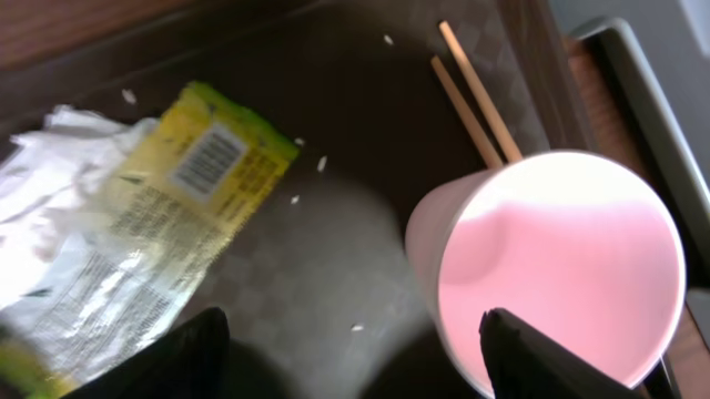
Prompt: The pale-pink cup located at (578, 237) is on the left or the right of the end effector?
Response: right

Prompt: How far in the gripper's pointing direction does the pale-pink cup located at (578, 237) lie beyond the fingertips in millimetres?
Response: 40 millimeters

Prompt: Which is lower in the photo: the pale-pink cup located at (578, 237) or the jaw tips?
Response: the jaw tips

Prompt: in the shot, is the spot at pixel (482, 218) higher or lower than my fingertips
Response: higher

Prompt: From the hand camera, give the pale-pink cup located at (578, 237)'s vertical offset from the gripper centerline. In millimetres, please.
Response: 3 millimeters up

